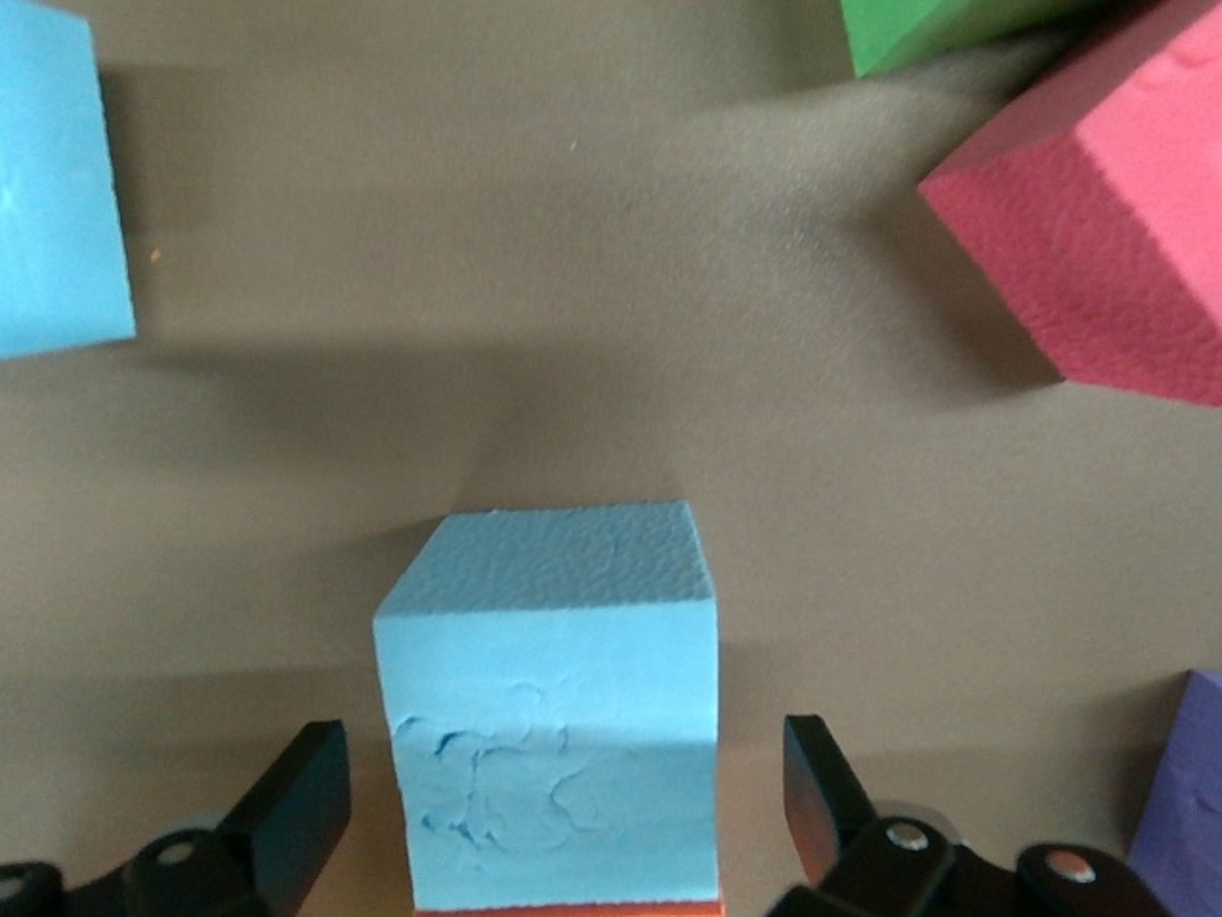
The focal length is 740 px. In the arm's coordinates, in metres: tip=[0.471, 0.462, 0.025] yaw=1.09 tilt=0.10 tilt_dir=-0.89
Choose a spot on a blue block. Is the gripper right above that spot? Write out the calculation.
Blue block: at (545, 639)
Spot straight below the gripper: (566, 730)
Offset right in the picture ≈ 0.000 m
Offset up in the picture ≈ 0.037 m
Picture right, in the arm's axes = (cos(yaw), sin(yaw)) = (cos(1.09), sin(1.09)) = (0.462, 0.887)
Picture up, in the arm's axes = (-sin(yaw), cos(yaw)) = (-0.887, 0.462)
Move = offset right * picture right + offset up * picture up = 0.000 * (0.462, 0.887) + 0.037 * (-0.887, 0.462) = (-0.033, 0.017) m
New position = tip + move = (0.471, 0.462) + (-0.033, 0.017) = (0.438, 0.479) m
Length of the move = sqrt((-0.033)^2 + 0.017^2) = 0.037 m
Lined up (within 0.02 m)? 0.037 >= 0.02, so no
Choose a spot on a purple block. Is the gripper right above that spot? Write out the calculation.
Purple block: at (1177, 849)
Spot straight below the gripper: (566, 730)
Offset right in the picture ≈ 0.153 m
Offset up in the picture ≈ -0.044 m
Picture right, in the arm's axes = (cos(yaw), sin(yaw)) = (cos(1.09), sin(1.09)) = (0.462, 0.887)
Picture up, in the arm's axes = (-sin(yaw), cos(yaw)) = (-0.887, 0.462)
Move = offset right * picture right + offset up * picture up = 0.153 * (0.462, 0.887) + (-0.044) * (-0.887, 0.462) = (0.110, 0.115) m
New position = tip + move = (0.471, 0.462) + (0.110, 0.115) = (0.581, 0.577) m
Length of the move = sqrt(0.110^2 + 0.115^2) = 0.159 m
Lined up (within 0.02 m)? 0.159 >= 0.02, so no
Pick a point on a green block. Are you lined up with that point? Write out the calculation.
Green block: at (892, 33)
Spot straight below the gripper: (566, 730)
Offset right in the picture ≈ 0.063 m
Offset up in the picture ≈ 0.142 m
Picture right, in the arm's axes = (cos(yaw), sin(yaw)) = (cos(1.09), sin(1.09)) = (0.462, 0.887)
Picture up, in the arm's axes = (-sin(yaw), cos(yaw)) = (-0.887, 0.462)
Move = offset right * picture right + offset up * picture up = 0.063 * (0.462, 0.887) + 0.142 * (-0.887, 0.462) = (-0.097, 0.121) m
New position = tip + move = (0.471, 0.462) + (-0.097, 0.121) = (0.374, 0.583) m
Length of the move = sqrt((-0.097)^2 + 0.121^2) = 0.155 m
Lined up (within 0.02 m)? 0.155 >= 0.02, so no
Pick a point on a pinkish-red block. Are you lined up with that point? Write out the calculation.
Pinkish-red block: at (1083, 199)
Spot straight below the gripper: (566, 730)
Offset right in the picture ≈ 0.087 m
Offset up in the picture ≈ 0.108 m
Picture right, in the arm's axes = (cos(yaw), sin(yaw)) = (cos(1.09), sin(1.09)) = (0.462, 0.887)
Picture up, in the arm's axes = (-sin(yaw), cos(yaw)) = (-0.887, 0.462)
Move = offset right * picture right + offset up * picture up = 0.087 * (0.462, 0.887) + 0.108 * (-0.887, 0.462) = (-0.056, 0.127) m
New position = tip + move = (0.471, 0.462) + (-0.056, 0.127) = (0.415, 0.589) m
Length of the move = sqrt((-0.056)^2 + 0.127^2) = 0.139 m
Lined up (within 0.02 m)? 0.139 >= 0.02, so no
